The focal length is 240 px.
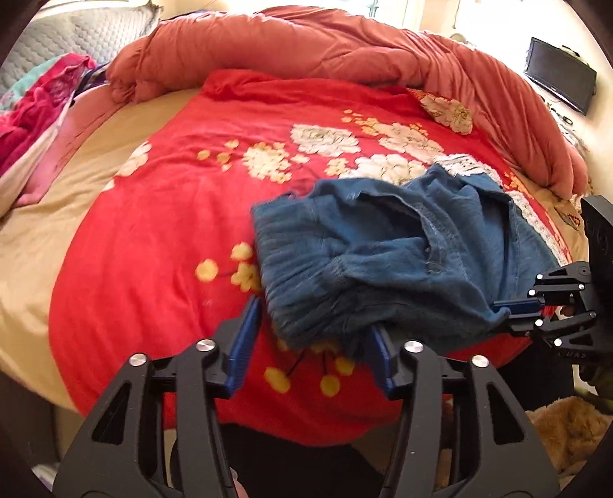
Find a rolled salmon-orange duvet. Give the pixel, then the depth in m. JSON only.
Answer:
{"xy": [345, 50], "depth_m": 0.473}

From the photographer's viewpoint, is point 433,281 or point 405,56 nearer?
point 433,281

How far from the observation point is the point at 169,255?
0.164 m

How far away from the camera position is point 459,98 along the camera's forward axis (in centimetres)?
50.2

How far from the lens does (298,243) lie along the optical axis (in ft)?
0.506

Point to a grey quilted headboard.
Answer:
[77, 34]

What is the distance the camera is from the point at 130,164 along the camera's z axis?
24.0 centimetres

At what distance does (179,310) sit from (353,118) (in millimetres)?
463

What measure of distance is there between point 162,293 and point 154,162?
0.656ft

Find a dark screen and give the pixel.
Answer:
(559, 82)

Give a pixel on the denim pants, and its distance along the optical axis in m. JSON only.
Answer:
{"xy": [387, 261], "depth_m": 0.118}

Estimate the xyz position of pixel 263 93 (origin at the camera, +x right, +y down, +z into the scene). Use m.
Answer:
(-0.094, -0.335, 0.441)

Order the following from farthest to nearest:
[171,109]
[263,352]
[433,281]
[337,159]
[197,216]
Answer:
[171,109] > [337,159] > [197,216] > [263,352] > [433,281]

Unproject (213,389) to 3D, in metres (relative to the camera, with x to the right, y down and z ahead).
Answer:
(-0.030, 0.048, 0.063)

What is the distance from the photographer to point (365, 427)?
138 mm

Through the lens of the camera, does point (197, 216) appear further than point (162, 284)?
Yes

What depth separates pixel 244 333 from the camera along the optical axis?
0.091m

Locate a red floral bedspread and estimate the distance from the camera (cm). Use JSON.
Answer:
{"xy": [184, 214], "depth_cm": 19.5}

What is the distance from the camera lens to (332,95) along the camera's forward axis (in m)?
0.481

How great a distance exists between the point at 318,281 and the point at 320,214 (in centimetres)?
6.0

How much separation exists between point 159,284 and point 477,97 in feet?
2.896

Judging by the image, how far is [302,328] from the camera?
0.120 meters
